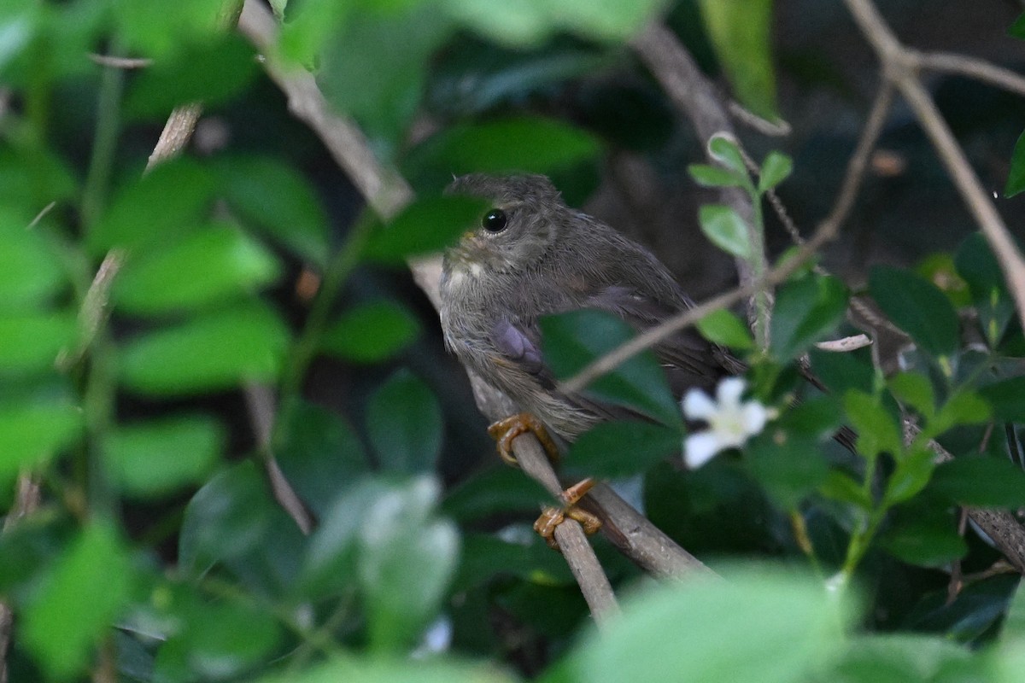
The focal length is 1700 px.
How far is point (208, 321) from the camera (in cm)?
39.1
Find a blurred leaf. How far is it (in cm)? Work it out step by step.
Location: (497, 149)
Endpoints: (403, 164), (595, 139)
Size in the image = √((595 - 403)² + (164 - 139)²) = 194 px
Physical size ≈ 4.8 cm
Depth = focal length · physical size / size in the image = 1700 · 4.8 / 194 = 42.1 cm
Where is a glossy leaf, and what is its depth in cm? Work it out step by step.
Location: (205, 353)
Endpoints: (121, 370), (287, 337)
Size in the image = √((287 - 121)² + (370 - 337)²) = 169 px
Physical size ≈ 3.9 cm
Depth = focal length · physical size / size in the image = 1700 · 3.9 / 169 = 39.2 cm
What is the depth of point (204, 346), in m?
0.39
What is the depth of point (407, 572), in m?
0.41
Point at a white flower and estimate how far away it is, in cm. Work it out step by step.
Location: (722, 420)
Endpoints: (683, 451), (755, 400)
Size in the image = √((755 - 683)² + (451 - 400)²) = 88 px
Physical size ≈ 2.6 cm
Depth = focal length · physical size / size in the image = 1700 · 2.6 / 88 = 50.2 cm
